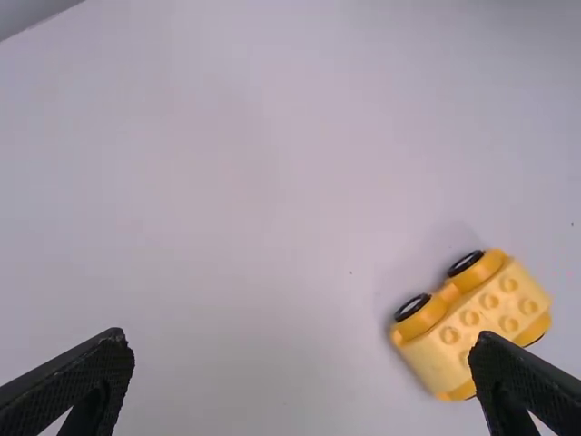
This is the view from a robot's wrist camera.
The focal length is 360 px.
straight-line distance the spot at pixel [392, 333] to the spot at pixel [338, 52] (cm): 22.7
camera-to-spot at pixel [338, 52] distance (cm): 29.7
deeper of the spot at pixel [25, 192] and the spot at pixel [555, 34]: spot at pixel [555, 34]
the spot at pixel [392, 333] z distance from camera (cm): 22.1
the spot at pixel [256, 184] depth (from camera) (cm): 26.5
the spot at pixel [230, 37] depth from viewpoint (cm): 30.0
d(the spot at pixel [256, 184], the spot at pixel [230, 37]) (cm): 13.7
